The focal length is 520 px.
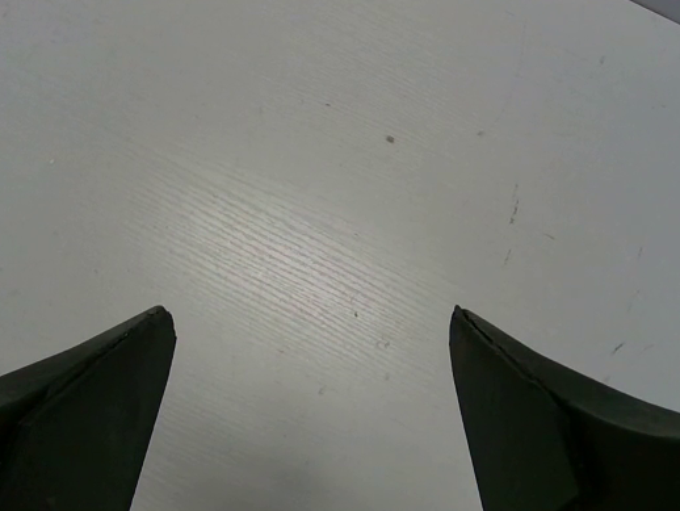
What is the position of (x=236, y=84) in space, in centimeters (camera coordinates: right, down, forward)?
(-8.0, -13.2, 39.9)

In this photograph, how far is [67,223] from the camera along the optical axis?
365 millimetres

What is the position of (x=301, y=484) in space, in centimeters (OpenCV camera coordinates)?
(-2.6, 15.5, 34.5)

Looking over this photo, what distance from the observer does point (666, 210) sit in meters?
0.414

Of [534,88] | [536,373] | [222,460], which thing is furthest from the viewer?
[534,88]

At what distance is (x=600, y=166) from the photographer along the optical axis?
41.6 cm

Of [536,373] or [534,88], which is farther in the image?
[534,88]

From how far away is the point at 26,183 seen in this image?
0.368 meters

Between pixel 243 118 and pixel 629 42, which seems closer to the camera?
pixel 243 118

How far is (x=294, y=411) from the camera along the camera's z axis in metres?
0.354

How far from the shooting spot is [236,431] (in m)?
0.348

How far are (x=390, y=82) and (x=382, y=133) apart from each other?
0.045m

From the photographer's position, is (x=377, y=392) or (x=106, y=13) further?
(x=106, y=13)

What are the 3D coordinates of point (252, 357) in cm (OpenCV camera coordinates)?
(-6.1, 7.2, 35.9)

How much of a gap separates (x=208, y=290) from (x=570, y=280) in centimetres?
27.2

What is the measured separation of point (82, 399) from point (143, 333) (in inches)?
1.30

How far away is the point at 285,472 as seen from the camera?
0.345 meters

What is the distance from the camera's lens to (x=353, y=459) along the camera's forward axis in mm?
352

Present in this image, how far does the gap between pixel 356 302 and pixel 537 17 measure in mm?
290

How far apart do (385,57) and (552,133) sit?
14.8 centimetres

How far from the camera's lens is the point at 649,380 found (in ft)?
1.261

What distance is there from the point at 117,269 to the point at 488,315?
271 mm

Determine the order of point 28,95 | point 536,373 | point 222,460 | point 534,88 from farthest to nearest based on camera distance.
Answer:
point 534,88, point 28,95, point 222,460, point 536,373
